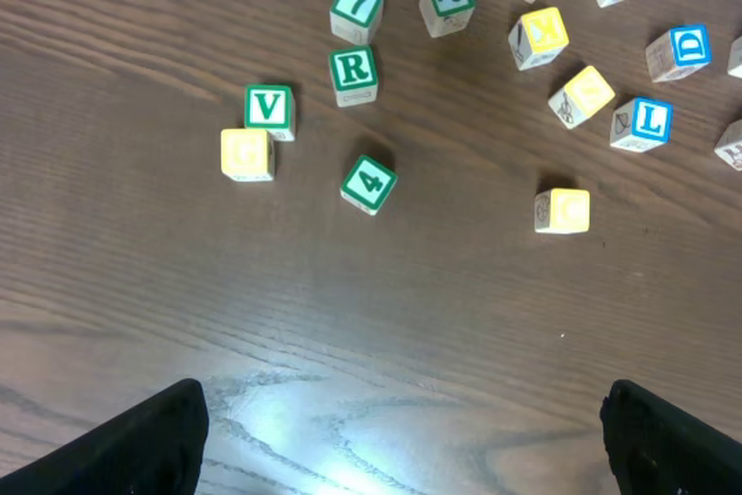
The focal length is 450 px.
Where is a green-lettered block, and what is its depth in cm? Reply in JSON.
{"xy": [368, 183], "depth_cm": 30.7}
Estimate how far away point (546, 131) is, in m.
0.354
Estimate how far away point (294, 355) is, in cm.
32.7
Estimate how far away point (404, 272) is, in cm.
33.8
